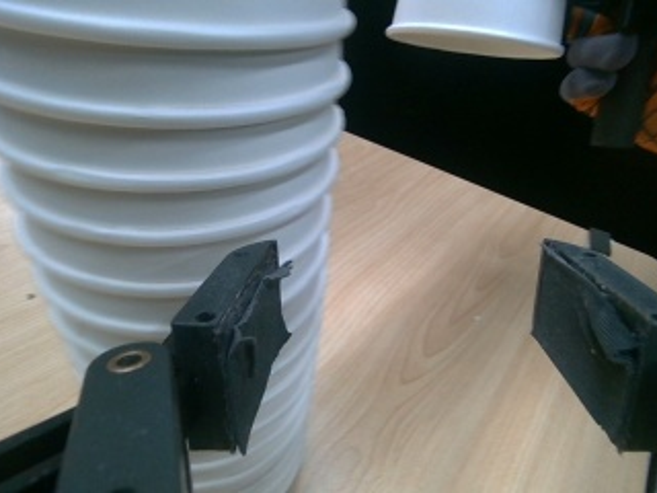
The single white cup @ (477, 25) and the point at (267, 171): which one is nearer to the camera?
The point at (267, 171)
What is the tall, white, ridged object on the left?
a stack of cups
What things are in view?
white cups, a table, black gripper jaws, part of a gloved hand
How far off is the point at (202, 432) from whoever took this picture? [cm]
Around 7.4 cm
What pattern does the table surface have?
wood grain
